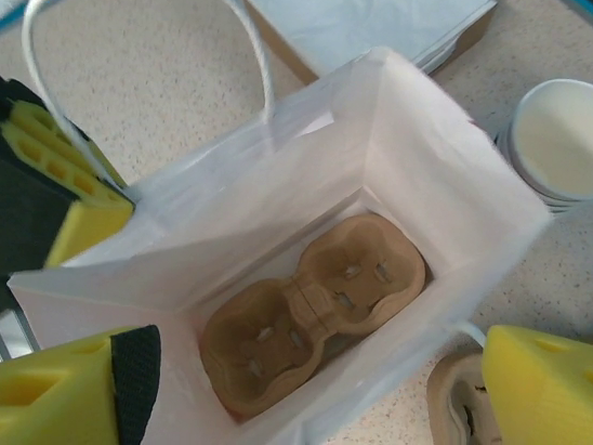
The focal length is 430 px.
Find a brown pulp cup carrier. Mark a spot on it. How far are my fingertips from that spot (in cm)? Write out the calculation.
Where the fingertips would meet: pixel (317, 347), depth ≈ 9.3 cm
Brown pulp cup carrier: pixel (358, 274), depth ≈ 41.8 cm
Forward = object depth - fingertip depth = 41.8 - 9.3 = 32.5 cm
Right of the fingertips ≈ 4.6 cm
Down from the fingertips ≈ 4.9 cm
Distance = √(forward² + right² + down²) = √(32.5² + 4.6² + 4.9²) = 33.2 cm
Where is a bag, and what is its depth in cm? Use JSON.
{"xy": [372, 139], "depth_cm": 30.4}
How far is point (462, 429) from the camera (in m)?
0.310
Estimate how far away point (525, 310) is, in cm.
41.3
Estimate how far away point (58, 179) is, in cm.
16.3
